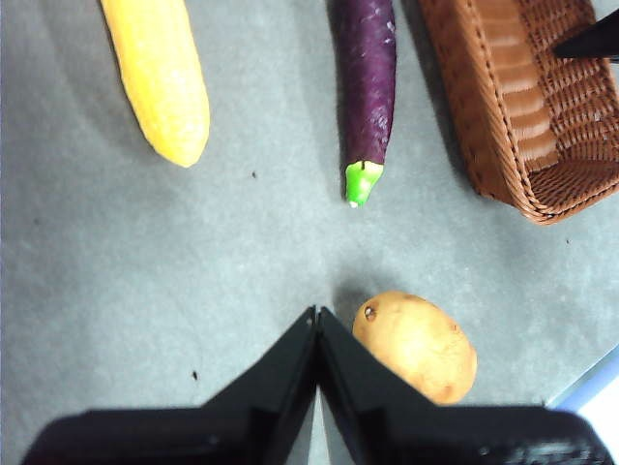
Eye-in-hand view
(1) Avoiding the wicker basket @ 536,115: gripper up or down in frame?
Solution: down
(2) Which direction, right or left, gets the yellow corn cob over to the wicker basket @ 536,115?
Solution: right
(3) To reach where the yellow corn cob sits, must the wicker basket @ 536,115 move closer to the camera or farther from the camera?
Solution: closer
